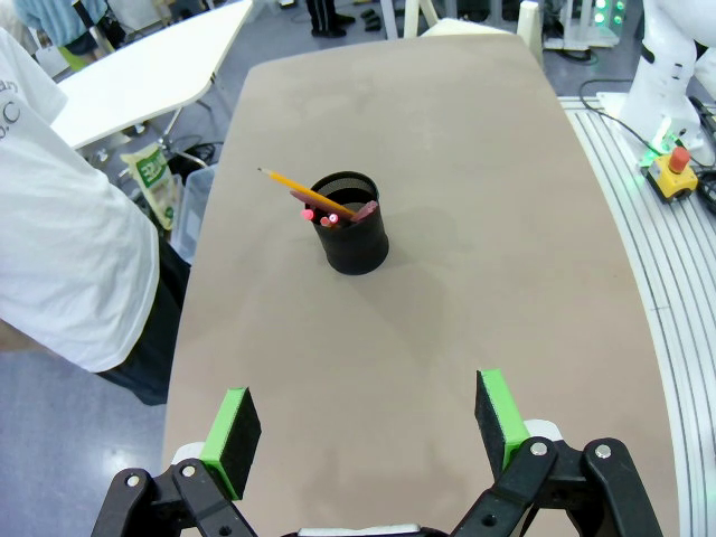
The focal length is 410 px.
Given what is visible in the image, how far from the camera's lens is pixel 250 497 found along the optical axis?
0.395 metres

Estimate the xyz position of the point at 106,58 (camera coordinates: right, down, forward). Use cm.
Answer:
(-93.9, -81.5, 114.5)

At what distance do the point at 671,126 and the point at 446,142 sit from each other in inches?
19.74

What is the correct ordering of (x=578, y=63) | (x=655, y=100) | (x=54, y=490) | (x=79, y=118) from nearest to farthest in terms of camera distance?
1. (x=655, y=100)
2. (x=79, y=118)
3. (x=54, y=490)
4. (x=578, y=63)

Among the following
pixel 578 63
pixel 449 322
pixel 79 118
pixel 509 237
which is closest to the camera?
pixel 449 322

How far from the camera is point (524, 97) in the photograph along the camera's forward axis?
619 mm

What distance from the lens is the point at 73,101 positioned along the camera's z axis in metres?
1.031

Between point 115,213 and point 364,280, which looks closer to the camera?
point 364,280

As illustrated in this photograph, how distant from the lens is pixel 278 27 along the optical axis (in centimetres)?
278.4

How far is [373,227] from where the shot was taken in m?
0.448

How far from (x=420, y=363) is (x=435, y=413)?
5.9 centimetres

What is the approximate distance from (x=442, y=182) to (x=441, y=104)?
18.3 centimetres

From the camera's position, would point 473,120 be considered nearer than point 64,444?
Yes

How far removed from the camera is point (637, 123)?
66.4cm

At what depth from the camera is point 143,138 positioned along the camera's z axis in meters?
2.524

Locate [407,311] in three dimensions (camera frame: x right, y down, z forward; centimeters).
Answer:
(5.7, 4.0, 47.1)

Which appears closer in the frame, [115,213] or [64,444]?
[115,213]

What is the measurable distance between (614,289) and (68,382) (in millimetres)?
2206

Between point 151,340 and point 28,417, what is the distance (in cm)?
176.6

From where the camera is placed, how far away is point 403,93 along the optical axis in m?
0.668

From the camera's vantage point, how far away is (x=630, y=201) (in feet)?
2.078

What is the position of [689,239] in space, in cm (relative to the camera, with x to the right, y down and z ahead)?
(61.2, -7.0, 57.1)

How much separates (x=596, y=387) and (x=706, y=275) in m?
0.408
